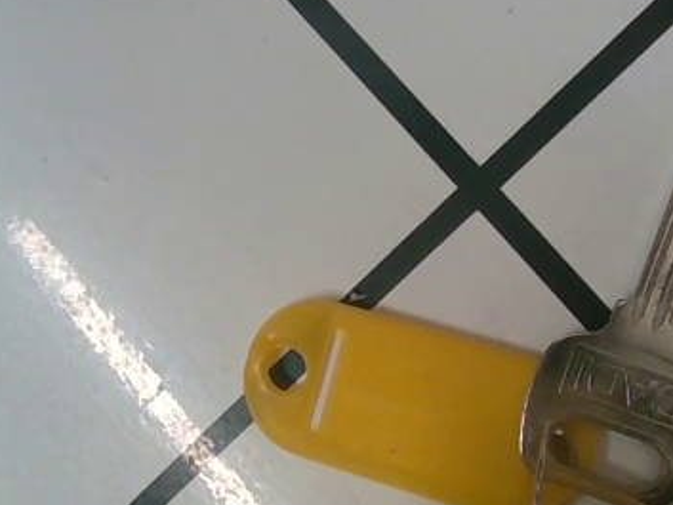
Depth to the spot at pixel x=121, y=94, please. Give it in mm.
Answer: 119mm
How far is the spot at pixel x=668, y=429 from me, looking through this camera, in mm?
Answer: 89mm
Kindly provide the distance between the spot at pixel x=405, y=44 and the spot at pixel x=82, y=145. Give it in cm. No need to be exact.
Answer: 5cm
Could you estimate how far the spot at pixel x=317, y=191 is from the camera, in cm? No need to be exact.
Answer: 11cm
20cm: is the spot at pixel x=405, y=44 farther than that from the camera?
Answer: Nope
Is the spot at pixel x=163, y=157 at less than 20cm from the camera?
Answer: Yep
